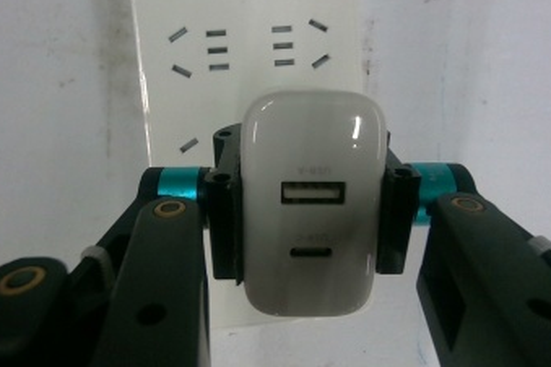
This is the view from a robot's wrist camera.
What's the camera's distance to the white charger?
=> approximately 3 inches
